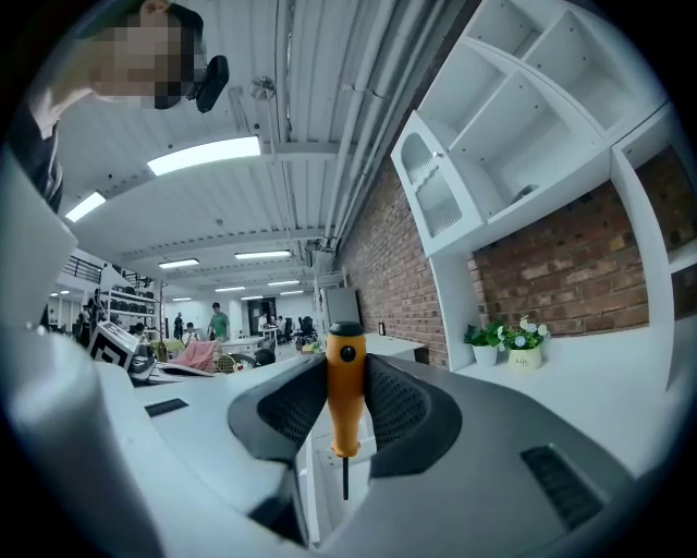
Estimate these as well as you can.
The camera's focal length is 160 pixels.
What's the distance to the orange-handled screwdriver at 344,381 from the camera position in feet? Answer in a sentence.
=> The picture puts the orange-handled screwdriver at 344,381 at a depth of 0.3 ft.
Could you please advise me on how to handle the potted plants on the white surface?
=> Please lift them gently by their pots and keep them upright so the leaves and flowers aren't damaged.
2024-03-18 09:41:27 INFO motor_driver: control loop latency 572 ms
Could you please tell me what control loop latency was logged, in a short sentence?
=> The logged control loop latency was 572 ms.
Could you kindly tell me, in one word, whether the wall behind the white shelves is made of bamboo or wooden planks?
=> Brick
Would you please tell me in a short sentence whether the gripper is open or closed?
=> The gripper is closed around an object it is holding.
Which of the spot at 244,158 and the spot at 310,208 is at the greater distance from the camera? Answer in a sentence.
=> Seen from the camera, of the spot at 244,158 and the spot at 310,208 the further one is the spot at 310,208.
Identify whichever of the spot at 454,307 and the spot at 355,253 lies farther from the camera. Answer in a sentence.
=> Between the spot at 454,307 and the spot at 355,253, the greater distance from the camera belongs to the spot at 355,253.
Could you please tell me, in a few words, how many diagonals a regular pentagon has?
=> It has five diagonals.
